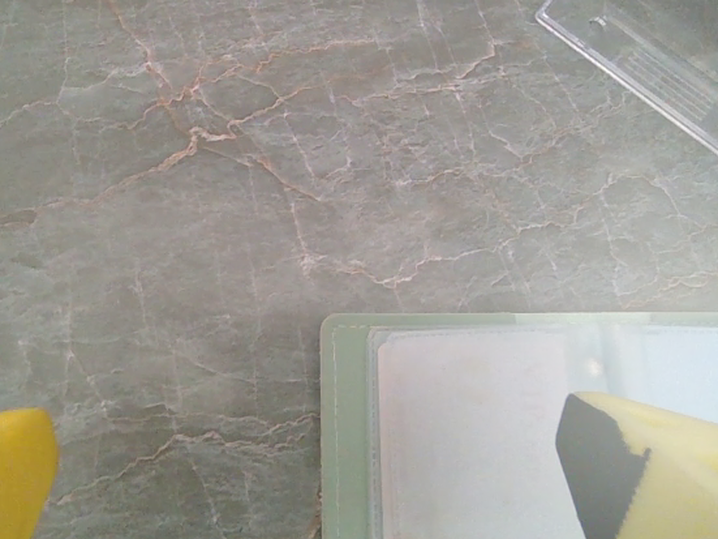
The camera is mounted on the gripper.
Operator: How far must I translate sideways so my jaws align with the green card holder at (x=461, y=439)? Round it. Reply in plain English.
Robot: Relative to the jaws, the side-to-side position of the green card holder at (x=461, y=439) is 4cm right.
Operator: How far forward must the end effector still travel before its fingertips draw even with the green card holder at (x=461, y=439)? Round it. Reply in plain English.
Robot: Along the tool axis, the green card holder at (x=461, y=439) sits beyond the tool tip by 3cm.
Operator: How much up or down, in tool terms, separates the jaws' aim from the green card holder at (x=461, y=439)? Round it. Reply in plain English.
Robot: Aligning the fingers with the green card holder at (x=461, y=439), as seen in the wrist camera, takes a vertical move of 4cm down.
